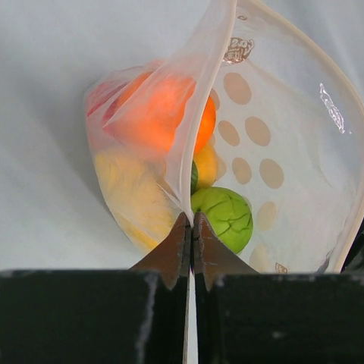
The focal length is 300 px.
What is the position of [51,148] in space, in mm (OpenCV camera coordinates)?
(-139, -36, 323)

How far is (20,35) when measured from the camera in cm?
30.7

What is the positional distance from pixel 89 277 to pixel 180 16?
15.54 inches

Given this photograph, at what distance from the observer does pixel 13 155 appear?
311 millimetres

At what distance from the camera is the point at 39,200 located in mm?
322

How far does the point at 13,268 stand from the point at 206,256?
11.70 inches

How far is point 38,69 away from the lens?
0.314 metres

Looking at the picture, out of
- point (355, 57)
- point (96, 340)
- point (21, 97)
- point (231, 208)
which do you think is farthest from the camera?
point (355, 57)

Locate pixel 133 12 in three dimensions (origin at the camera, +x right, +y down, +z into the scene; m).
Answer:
(-0.055, -0.196, 0.344)

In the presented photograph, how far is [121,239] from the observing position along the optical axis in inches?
13.92

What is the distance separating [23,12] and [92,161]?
16.4 cm

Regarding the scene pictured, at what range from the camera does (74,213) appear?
334 mm

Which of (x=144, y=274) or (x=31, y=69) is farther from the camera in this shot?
(x=31, y=69)

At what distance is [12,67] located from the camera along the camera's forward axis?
0.306 meters

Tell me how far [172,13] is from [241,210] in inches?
10.86

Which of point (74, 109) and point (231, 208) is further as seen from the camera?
point (74, 109)

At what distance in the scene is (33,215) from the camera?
320 millimetres
